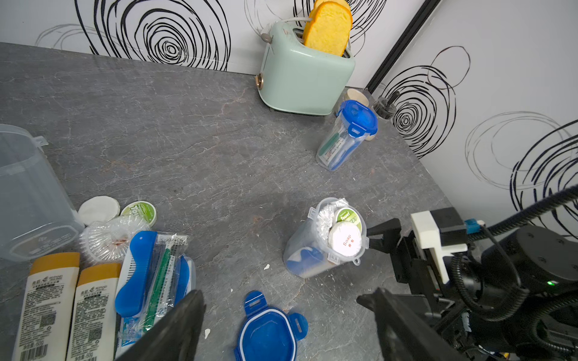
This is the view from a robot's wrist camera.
the blue toothbrush packet at (x=150, y=272) further from lens than point (x=248, y=166)
Return a boolean.
Answer:
False
How far into the scene is point (x=400, y=211), counting from the camera?
Answer:
21.0 inches.
What's the range from the camera to point (x=86, y=228)?
Answer:
10.5 inches.
